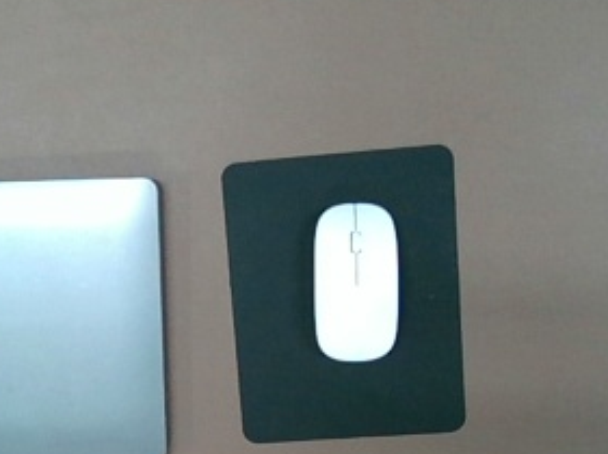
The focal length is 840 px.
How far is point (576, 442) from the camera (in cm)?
61.6
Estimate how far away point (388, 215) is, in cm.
59.0
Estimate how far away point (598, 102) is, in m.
0.58
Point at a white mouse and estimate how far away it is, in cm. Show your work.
Position in the image: (355, 236)
Edges: (355, 204), (355, 362)
Apparent size = 362 − 204 = 158 px
True size ≈ 11.3 cm
Distance from the camera = focal length × true size ÷ apparent size = 840 × 11.3 ÷ 158 = 60.1 cm
